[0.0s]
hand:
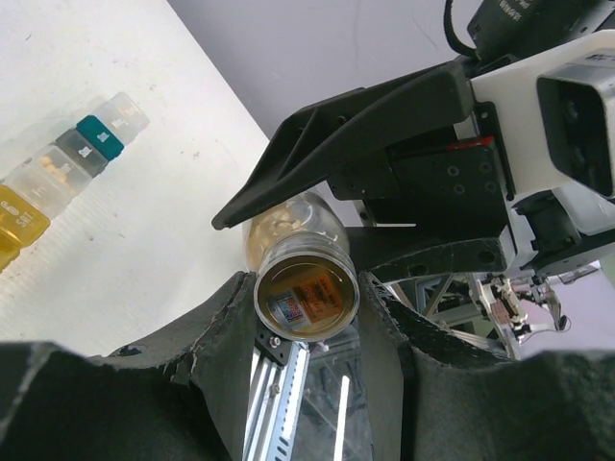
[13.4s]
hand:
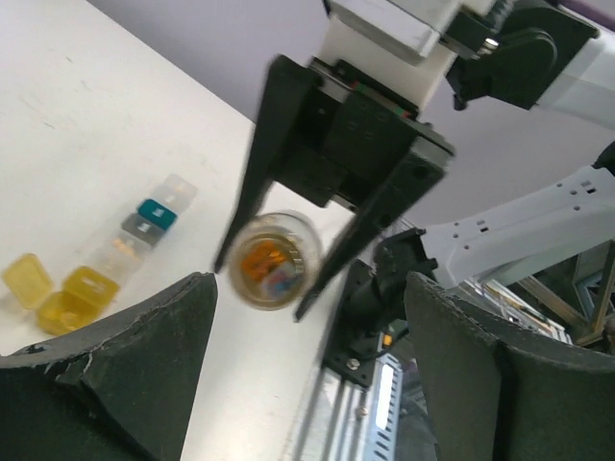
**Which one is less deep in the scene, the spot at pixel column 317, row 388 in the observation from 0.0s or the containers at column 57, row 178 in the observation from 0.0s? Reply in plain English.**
The closer one is the containers at column 57, row 178 in the observation from 0.0s.

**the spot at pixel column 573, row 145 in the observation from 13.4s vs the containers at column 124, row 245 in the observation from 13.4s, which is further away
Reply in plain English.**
The spot at pixel column 573, row 145 in the observation from 13.4s is deeper.

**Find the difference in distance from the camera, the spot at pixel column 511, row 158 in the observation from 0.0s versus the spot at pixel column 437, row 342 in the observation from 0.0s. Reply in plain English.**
Something like 9.1 centimetres.

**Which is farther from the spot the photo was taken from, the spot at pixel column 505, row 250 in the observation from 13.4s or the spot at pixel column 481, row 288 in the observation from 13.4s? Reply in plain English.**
The spot at pixel column 481, row 288 in the observation from 13.4s.

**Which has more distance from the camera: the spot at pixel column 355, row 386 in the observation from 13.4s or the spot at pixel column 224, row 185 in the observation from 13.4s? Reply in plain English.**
Probably the spot at pixel column 224, row 185 in the observation from 13.4s.

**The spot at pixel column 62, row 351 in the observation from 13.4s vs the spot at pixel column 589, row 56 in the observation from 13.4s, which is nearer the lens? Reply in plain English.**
It's the spot at pixel column 62, row 351 in the observation from 13.4s.

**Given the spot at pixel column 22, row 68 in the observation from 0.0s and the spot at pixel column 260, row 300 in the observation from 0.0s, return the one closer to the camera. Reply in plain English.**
Closer: the spot at pixel column 260, row 300 in the observation from 0.0s

